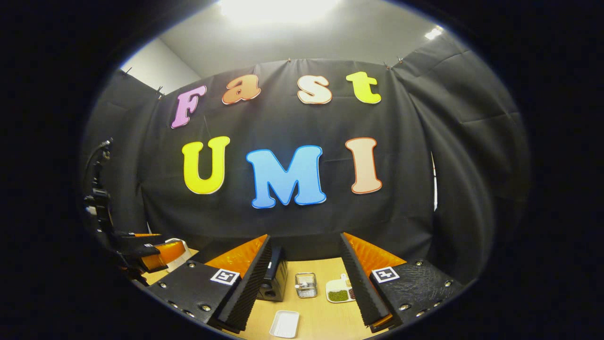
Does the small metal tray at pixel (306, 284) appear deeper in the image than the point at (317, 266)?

No.

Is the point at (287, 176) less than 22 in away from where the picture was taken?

No.

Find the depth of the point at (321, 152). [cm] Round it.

72

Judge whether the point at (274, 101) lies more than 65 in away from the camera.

No.

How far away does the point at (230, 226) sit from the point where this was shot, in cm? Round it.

66

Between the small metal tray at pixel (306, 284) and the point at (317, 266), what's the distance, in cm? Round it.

20

